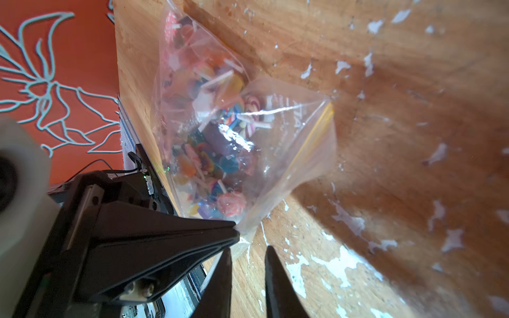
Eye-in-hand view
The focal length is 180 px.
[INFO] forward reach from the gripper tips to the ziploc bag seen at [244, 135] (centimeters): 5.5
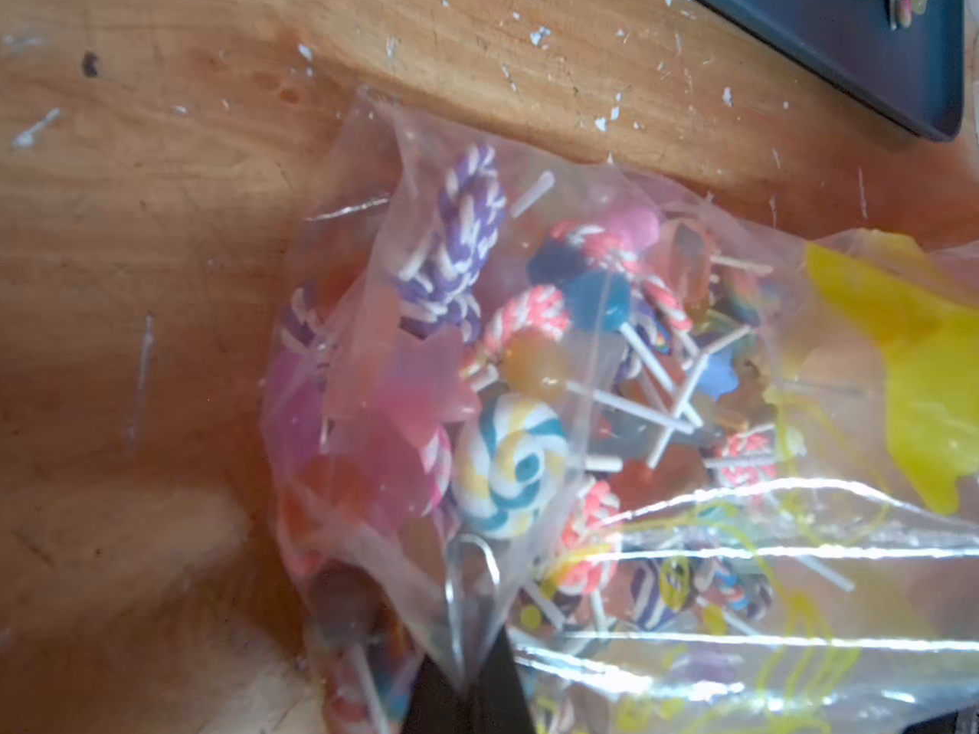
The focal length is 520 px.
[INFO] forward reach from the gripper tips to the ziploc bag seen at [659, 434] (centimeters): 2.6
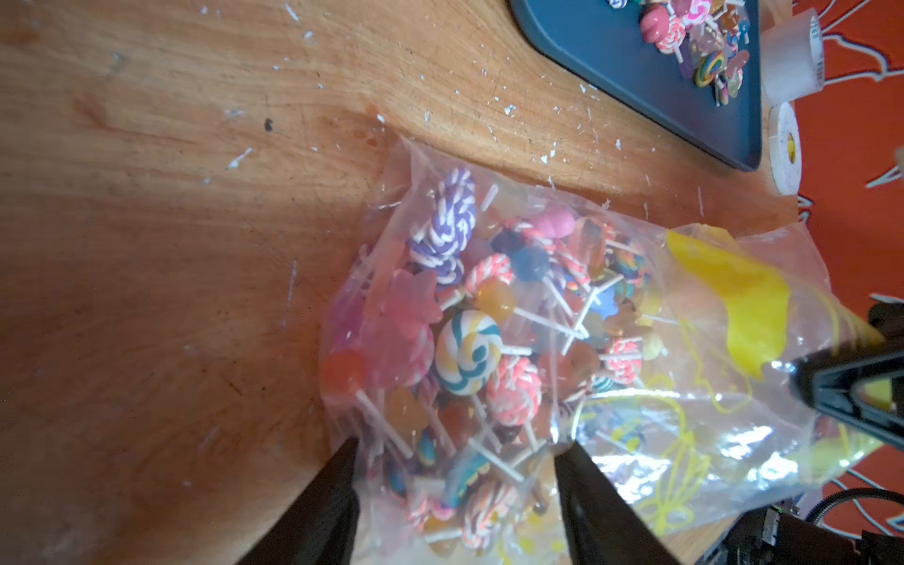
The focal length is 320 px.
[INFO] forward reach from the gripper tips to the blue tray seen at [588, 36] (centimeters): 17.7
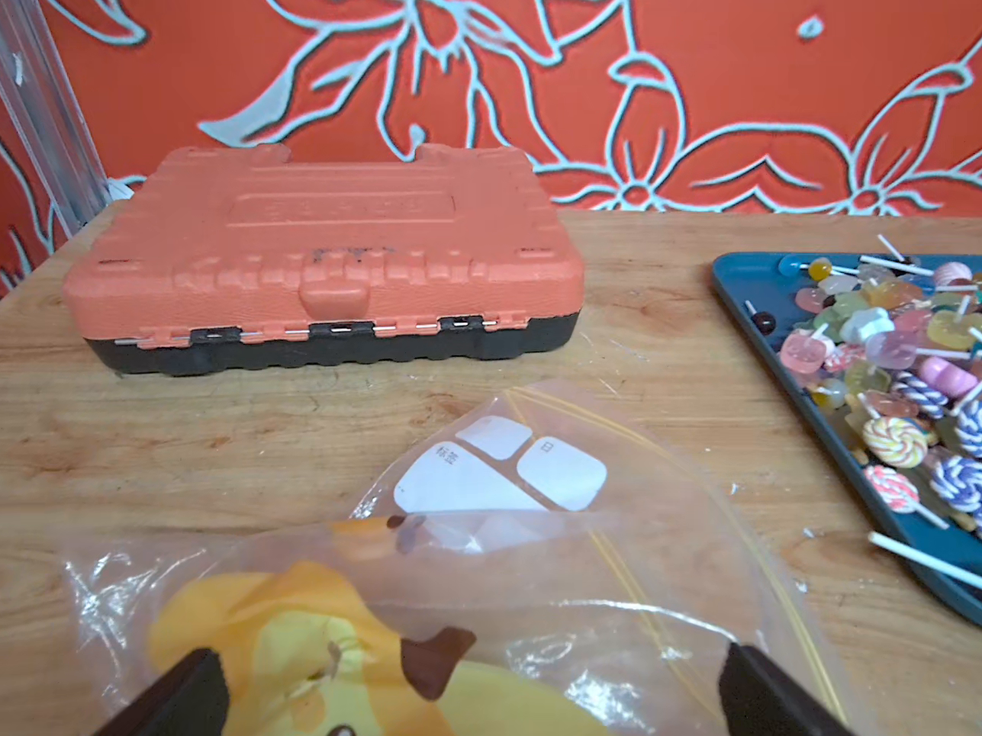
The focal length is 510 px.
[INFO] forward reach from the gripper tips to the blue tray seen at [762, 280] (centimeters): 30.5
